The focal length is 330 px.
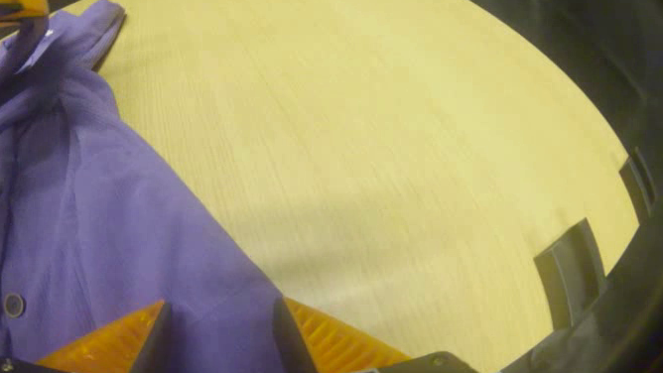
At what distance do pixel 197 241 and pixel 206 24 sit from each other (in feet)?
0.980

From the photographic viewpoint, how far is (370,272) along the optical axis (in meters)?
0.184

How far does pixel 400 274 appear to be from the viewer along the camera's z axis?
0.185m

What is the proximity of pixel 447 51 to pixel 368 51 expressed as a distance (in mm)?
91

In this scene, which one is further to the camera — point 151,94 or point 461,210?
point 151,94

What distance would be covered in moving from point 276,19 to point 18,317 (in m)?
0.410

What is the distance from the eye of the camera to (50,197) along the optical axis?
0.555 feet

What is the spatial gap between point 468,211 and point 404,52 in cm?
18.6

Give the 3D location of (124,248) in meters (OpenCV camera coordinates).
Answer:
(-0.118, 0.045, 0.155)

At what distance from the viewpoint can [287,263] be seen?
18.3 centimetres

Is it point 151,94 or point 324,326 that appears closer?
point 324,326

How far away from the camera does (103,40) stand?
26.7 centimetres

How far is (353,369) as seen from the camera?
9.2 cm

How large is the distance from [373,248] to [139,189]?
0.153 metres

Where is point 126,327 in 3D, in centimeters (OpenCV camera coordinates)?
(-7.8, 7.1, 10.1)

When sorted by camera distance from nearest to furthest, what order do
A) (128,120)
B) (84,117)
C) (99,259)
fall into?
(99,259) → (84,117) → (128,120)

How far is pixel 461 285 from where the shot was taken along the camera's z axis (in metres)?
0.184

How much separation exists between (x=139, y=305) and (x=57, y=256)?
7.7 cm

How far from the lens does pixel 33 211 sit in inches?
6.32

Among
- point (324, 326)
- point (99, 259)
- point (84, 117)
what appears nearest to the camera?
point (324, 326)

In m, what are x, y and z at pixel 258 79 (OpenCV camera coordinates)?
(-0.060, -0.107, 0.260)

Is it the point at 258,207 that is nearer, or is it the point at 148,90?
the point at 258,207

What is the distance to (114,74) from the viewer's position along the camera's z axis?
259 millimetres
